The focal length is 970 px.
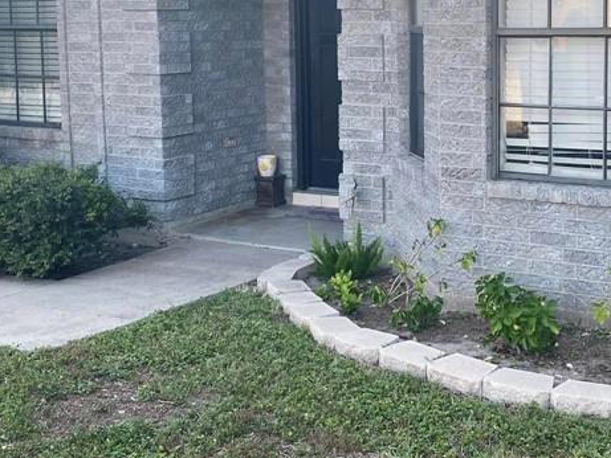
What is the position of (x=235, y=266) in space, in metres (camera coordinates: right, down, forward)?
(-0.49, 0.26, 7.11)

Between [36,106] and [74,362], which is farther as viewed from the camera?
[36,106]

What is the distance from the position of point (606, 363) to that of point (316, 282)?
84.3 inches

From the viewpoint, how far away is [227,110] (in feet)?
28.0

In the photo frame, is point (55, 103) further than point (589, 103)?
Yes

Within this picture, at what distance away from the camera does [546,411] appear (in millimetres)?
4278

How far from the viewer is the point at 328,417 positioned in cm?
435

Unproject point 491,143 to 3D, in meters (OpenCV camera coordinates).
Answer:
(1.07, -0.49, 5.50)

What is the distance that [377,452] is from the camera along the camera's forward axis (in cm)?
403

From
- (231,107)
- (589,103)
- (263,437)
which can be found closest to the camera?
(263,437)

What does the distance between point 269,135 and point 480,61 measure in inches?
151

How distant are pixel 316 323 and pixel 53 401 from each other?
4.65 feet

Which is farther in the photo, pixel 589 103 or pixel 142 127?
pixel 142 127

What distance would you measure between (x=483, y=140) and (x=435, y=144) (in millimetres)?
350

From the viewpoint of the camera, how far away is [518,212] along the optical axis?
5439 millimetres

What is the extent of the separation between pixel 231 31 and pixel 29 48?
1.77 metres

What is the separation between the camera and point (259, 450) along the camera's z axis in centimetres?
407

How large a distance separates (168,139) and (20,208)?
1525mm

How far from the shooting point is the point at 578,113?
5.24 meters

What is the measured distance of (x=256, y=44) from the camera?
343 inches

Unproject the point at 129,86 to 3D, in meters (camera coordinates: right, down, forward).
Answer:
(-1.41, -1.16, 7.98)

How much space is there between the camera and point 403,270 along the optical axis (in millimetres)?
5814

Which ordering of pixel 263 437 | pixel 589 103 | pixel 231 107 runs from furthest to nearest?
pixel 231 107 > pixel 589 103 > pixel 263 437
